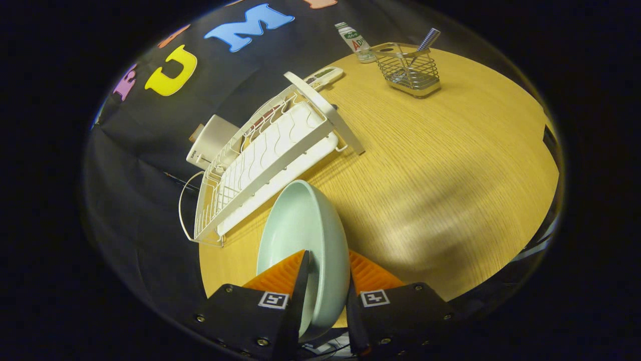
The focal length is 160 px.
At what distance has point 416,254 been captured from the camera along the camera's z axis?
0.394ft

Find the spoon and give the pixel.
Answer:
[425,43]

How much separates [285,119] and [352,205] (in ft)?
1.13

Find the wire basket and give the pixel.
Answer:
(410,72)

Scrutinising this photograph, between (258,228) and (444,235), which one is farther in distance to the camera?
(258,228)

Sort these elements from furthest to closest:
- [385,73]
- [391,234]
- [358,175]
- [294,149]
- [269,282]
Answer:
[385,73], [358,175], [294,149], [391,234], [269,282]

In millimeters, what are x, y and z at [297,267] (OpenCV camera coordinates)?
(-20, 66, 102)

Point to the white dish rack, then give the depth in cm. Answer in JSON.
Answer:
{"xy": [265, 160], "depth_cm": 35.6}

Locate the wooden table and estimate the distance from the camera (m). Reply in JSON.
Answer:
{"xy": [451, 175], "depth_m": 0.132}

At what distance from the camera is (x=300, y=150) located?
0.18 m

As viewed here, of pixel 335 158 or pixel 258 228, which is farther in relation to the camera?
pixel 258 228

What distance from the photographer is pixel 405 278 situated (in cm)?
11.3

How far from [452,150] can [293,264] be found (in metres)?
0.20

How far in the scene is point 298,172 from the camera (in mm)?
254

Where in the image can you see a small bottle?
(356, 43)

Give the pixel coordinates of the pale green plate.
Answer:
[300,231]

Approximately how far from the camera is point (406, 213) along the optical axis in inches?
5.75

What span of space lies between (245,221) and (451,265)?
1.166 feet

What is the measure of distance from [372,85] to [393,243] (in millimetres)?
372

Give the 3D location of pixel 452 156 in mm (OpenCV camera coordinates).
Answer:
(141, -39, 138)

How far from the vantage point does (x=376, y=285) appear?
3.02 inches

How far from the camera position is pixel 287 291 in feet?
0.24

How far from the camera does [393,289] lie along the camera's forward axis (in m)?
0.07
